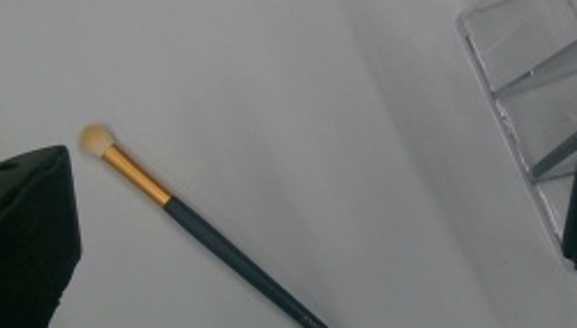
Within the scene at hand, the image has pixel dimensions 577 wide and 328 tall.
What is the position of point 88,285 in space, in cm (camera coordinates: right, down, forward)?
(-8.1, 4.9, 20.4)

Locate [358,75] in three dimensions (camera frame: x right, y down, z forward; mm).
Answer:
(32, -40, 225)

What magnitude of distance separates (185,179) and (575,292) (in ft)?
0.564

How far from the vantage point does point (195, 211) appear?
212 mm

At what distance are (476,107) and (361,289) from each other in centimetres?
9.6

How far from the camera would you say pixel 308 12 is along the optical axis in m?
0.227

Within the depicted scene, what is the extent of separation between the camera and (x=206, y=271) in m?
0.208

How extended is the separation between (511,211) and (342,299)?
8.2 cm

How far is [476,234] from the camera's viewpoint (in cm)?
21.8

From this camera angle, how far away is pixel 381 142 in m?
0.221

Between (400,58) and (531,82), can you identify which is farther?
(400,58)

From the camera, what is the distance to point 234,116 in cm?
21.8

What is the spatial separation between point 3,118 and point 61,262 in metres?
0.159

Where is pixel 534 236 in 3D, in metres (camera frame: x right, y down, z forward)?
(0.105, 0.031, 0.220)

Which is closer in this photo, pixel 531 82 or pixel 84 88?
pixel 531 82

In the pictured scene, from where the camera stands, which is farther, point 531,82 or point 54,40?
point 54,40

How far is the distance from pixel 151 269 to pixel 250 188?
0.052 metres

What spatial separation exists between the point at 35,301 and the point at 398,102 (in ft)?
0.586

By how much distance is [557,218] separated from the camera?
0.214m

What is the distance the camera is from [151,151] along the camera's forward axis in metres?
0.214

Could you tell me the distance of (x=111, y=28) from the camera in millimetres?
221
